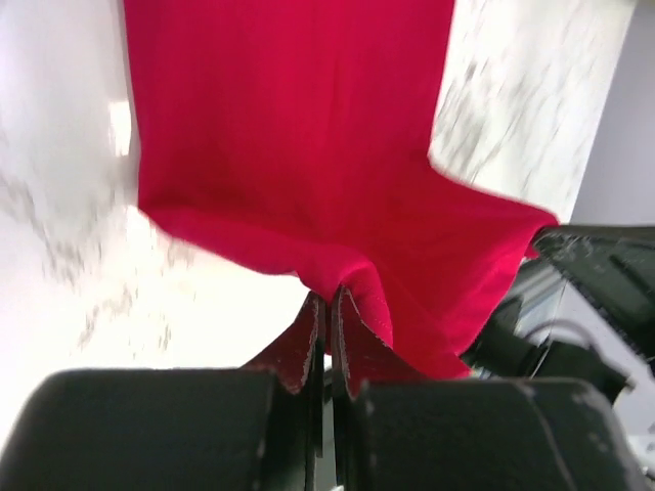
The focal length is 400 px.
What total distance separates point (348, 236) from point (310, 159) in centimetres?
5.2

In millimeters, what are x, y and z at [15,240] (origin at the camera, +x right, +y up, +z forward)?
(-126, 2, 157)

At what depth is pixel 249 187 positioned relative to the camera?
0.213m

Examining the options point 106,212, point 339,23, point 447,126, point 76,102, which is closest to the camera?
point 76,102

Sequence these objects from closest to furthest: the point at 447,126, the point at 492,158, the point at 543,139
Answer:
the point at 447,126, the point at 492,158, the point at 543,139

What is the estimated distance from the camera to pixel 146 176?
179mm

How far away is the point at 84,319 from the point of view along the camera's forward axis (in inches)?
7.28

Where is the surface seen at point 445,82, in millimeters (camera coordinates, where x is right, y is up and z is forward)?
(85, 125, 302)

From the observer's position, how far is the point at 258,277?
24.6 centimetres

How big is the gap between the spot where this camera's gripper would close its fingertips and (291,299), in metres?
0.126

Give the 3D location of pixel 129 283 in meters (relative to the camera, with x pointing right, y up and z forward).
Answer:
(-0.099, -0.018, 0.193)

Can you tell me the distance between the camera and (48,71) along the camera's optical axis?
147 mm

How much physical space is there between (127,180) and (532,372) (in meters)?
0.434

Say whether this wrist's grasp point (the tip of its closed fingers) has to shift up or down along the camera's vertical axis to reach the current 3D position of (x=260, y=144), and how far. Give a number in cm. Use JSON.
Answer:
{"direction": "up", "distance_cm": 7.2}

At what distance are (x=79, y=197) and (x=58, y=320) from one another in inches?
2.24

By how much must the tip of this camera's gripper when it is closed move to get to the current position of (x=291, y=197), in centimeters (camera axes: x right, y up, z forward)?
(-2.2, 4.7, 8.1)

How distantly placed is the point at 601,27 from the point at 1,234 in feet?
1.931

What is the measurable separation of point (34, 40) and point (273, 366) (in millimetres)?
149

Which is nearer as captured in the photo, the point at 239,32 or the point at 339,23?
the point at 239,32

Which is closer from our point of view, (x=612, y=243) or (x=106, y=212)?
(x=106, y=212)

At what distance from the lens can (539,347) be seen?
45.3cm

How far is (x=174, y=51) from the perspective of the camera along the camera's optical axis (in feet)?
0.558

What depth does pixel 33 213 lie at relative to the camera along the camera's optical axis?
0.158m

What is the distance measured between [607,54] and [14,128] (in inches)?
24.09

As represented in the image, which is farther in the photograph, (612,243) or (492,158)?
(492,158)

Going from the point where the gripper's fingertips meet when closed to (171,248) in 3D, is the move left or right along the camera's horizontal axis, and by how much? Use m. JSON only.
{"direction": "left", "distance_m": 0.080}

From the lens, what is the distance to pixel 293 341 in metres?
0.094
